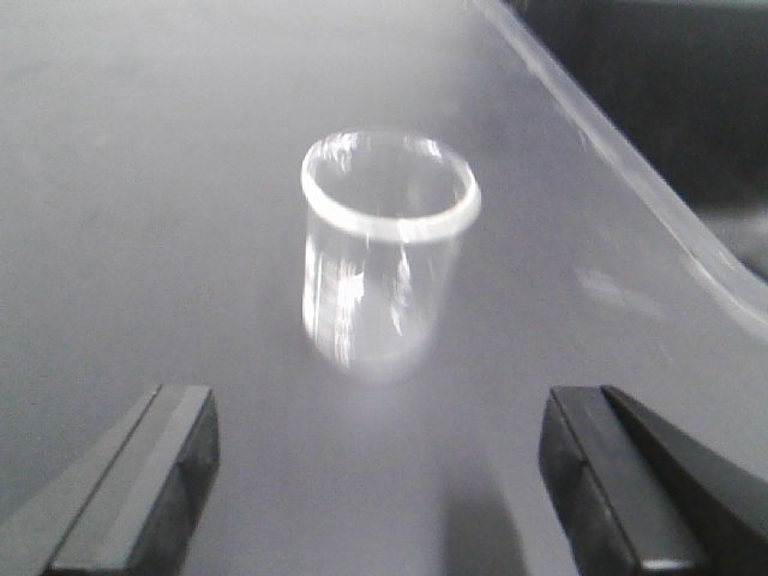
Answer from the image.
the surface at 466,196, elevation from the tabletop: 0.029m
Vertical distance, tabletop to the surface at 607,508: 0.066m
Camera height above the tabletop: 0.143m
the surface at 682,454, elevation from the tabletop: 0.072m
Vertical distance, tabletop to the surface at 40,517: 0.065m
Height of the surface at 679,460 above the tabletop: 0.073m
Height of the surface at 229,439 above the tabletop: 0.000m
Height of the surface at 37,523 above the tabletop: 0.065m
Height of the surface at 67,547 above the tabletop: 0.066m
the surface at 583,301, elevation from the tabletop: 0.000m
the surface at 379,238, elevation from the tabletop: 0.027m
